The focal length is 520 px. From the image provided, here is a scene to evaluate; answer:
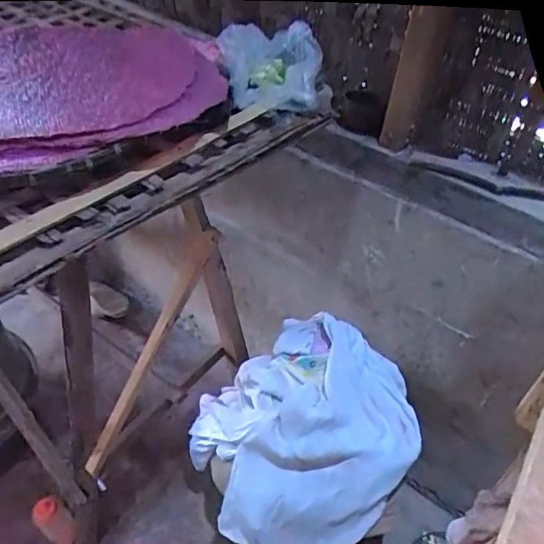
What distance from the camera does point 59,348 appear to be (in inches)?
65.46

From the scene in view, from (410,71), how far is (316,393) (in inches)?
25.32

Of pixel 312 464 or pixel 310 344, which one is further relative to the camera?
pixel 310 344

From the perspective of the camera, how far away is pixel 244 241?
1291 millimetres

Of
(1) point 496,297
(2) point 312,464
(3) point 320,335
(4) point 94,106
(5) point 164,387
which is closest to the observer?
(4) point 94,106

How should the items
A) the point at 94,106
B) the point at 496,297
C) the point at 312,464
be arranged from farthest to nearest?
the point at 312,464, the point at 496,297, the point at 94,106

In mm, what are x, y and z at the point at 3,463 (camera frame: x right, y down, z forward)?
(-612, 437, 1184)

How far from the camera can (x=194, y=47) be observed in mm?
770

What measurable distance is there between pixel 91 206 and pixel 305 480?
759 mm

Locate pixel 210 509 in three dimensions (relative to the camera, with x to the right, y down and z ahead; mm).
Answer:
(-150, 584, 1277)

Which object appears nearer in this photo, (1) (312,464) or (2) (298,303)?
(1) (312,464)

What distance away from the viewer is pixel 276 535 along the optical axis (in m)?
1.07

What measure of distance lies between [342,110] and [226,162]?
0.47 m

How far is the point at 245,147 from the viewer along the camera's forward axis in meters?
0.68

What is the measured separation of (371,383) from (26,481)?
825mm

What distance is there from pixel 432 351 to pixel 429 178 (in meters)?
0.36

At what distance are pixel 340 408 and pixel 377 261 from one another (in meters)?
0.32

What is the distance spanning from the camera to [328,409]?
1.06 meters

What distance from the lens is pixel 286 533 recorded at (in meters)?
1.07

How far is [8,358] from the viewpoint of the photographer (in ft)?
4.13

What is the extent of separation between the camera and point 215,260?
1.06 meters

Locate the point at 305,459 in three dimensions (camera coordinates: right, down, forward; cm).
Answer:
(6.7, 38.2, 105.5)

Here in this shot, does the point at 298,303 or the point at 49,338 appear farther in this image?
the point at 49,338
